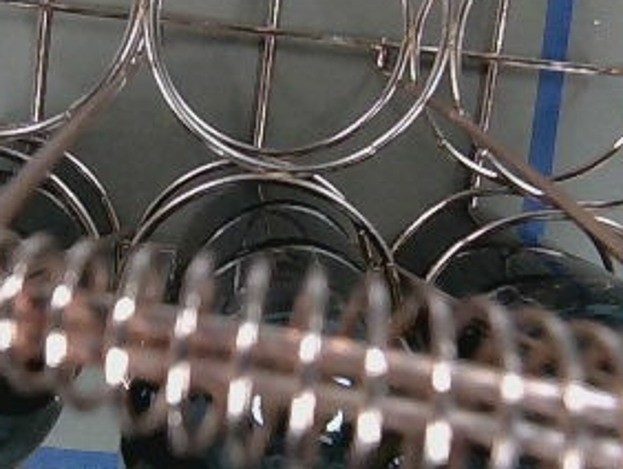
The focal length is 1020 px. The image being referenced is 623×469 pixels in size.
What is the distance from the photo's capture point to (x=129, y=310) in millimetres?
94

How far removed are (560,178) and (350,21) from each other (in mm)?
102

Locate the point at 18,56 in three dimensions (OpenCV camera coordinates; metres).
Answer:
(-0.112, -0.068, 0.384)

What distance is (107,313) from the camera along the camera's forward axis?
0.093 m

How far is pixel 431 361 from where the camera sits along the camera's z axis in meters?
0.108

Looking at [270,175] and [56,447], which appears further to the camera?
[56,447]

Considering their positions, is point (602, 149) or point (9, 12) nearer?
point (9, 12)

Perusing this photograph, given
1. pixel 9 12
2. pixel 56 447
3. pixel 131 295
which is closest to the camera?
pixel 131 295

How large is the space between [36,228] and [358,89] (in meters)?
0.138

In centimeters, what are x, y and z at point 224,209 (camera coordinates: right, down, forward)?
(-3.4, -1.0, 39.3)

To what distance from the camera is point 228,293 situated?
0.735 feet

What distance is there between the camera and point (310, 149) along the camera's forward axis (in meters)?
0.394

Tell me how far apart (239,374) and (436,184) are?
0.312 metres

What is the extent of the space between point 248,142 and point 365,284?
6.91 inches

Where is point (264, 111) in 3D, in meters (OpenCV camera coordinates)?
(-0.018, -0.047, 0.393)

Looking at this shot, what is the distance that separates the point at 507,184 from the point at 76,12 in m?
0.178

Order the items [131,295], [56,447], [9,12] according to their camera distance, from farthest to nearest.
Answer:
[56,447] > [9,12] > [131,295]

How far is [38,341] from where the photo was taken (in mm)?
92

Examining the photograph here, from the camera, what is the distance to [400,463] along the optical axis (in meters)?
0.143

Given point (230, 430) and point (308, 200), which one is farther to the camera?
point (308, 200)

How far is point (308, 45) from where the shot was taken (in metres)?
0.393

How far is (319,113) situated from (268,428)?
1.006 ft

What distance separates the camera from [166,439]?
19.4cm
